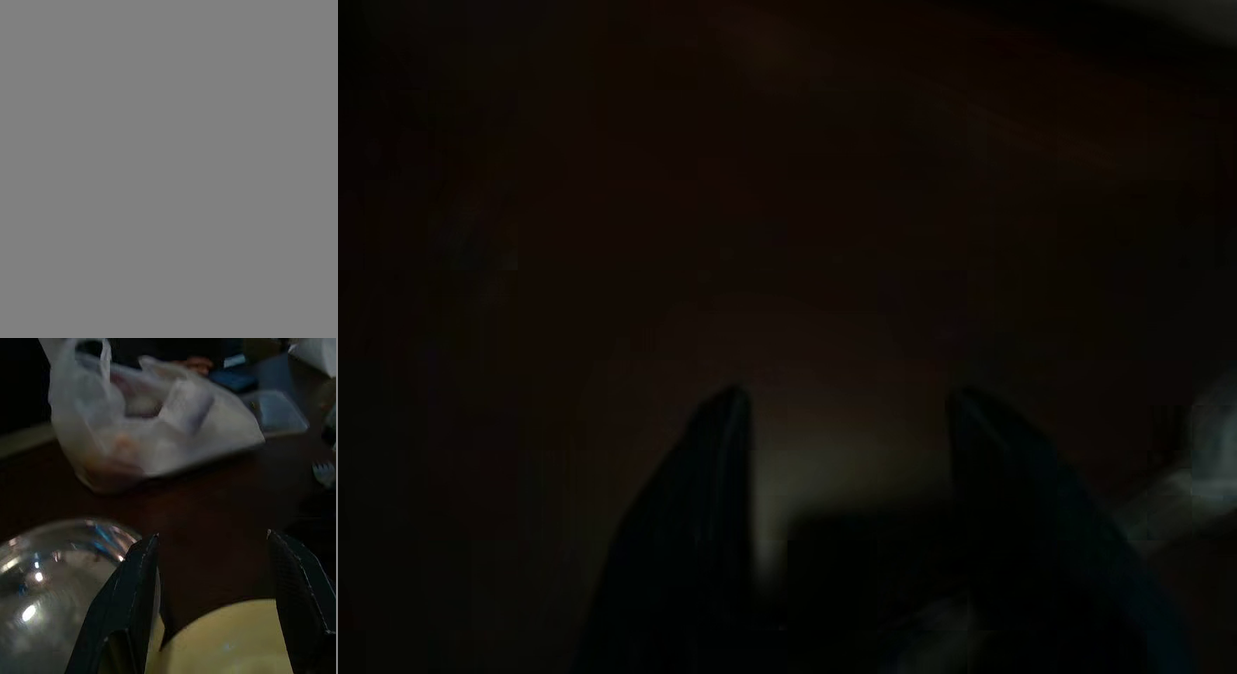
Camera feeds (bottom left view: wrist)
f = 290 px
Query: depth of the fork at (x=324, y=473)
Measure in m. A rough figure will do.
Result: 0.34 metres.
Query: How much further away from here is the point at (x=166, y=472) than the point at (x=106, y=568)? Measure in m. A rough figure will do.
Result: 0.13 metres.
Query: So how far away from us is the point at (x=187, y=553) in this picture? Measure in m. A rough figure will do.
Result: 0.30 metres.
Query: How much larger is the depth of the point at (x=80, y=417) than that of the point at (x=188, y=634)? Measure in m. A rough figure will do.
Result: 0.14 metres.
Query: how far the point at (x=188, y=634) from the fork at (x=324, y=473)
Measure in m. A rough figure will do.
Result: 0.25 metres.
Query: Depth reading at the point at (x=212, y=475)? Measure in m. A rough figure will do.
Result: 0.39 metres.
